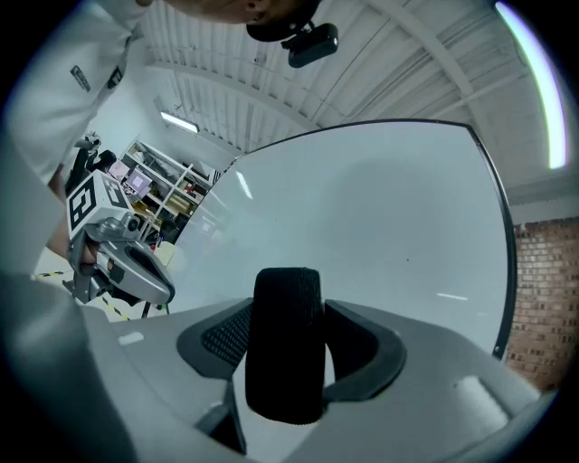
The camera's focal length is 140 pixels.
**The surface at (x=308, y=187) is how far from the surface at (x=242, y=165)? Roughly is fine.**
Looks like 61 cm.

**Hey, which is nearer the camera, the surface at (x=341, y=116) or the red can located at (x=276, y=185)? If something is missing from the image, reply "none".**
none

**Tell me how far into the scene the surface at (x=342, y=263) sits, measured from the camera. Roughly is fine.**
It's roughly 19 cm from the lens.

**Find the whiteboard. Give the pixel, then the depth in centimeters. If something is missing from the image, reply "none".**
(x=380, y=227), 19 cm

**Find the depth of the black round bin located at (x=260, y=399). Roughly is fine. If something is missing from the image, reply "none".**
none

